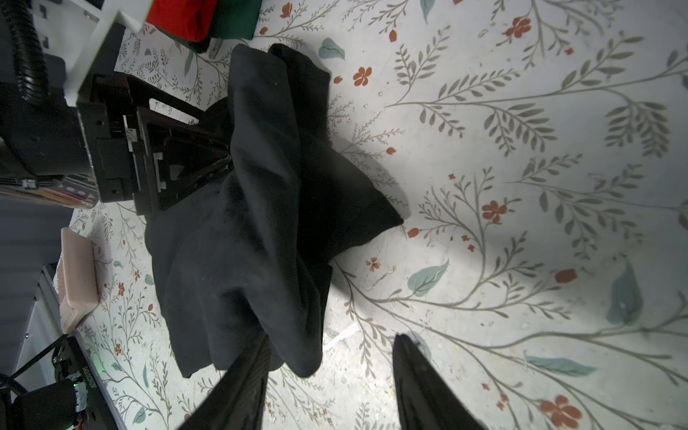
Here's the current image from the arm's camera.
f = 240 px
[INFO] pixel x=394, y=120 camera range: 19.0 cm
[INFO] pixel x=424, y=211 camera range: 17.3 cm
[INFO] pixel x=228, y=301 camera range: 15.4 cm
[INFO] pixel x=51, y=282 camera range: 49.2 cm
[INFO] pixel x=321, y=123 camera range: 22.1 cm
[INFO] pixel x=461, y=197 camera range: 16.3 cm
